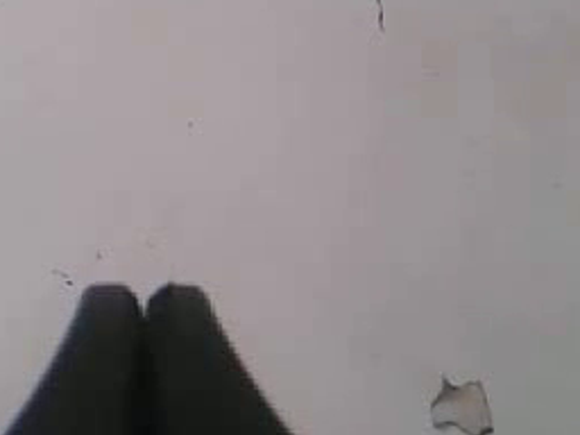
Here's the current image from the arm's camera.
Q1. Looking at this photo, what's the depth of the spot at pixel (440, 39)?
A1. 52.5 cm.

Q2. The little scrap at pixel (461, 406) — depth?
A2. 38.7 cm.

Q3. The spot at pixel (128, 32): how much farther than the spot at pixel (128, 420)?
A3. 38.5 cm.

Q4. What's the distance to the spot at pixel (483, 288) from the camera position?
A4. 42.5 cm.

